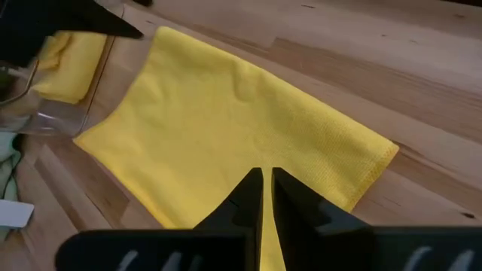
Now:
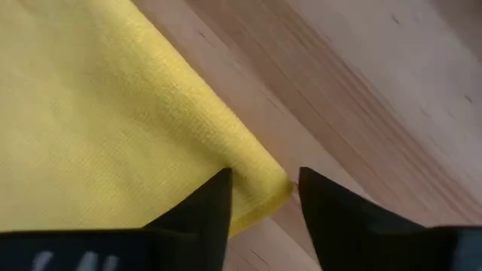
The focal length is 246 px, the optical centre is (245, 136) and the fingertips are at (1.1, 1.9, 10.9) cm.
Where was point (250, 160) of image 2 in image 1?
[365, 139]
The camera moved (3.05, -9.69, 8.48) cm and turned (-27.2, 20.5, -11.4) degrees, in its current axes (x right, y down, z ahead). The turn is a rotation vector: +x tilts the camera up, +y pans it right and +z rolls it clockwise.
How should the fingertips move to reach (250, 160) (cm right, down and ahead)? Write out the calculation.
Match in image 1: (365, 139)
Lens distortion: small
Without the rotation = (365, 139) rotated by (27.2, -20.5, 11.4) degrees = (283, 35)
Parallax in y = 35 - 160 = -125 px
Pixels from centre = 35 - 136 = -101 px
Depth = (focal length * move down - pixels from centre * move ahead) / parallax = (246 * (-9.69) - (-101) * 8.48) / (-125) = (-2383.74 - (-856.48)) / (-125) = -1527.26 / (-125) = 12.2 cm
Right of the camera = (x - centre x) * depth / focal length = (250 - 245) * 12.2 / 246 = 0.2 cm
Down from the camera = (y - centre y) * depth / focal length = (160 - 136) * 12.2 / 246 = 1.2 cm
From the fingertips = (right, down, depth) - fingertips = (0.2, 1.2, 12.2) - (1.1, 1.9, 10.9) = (-0.9, -0.7, 1.3) cm
Would the fingertips close on that exact spot? maybe
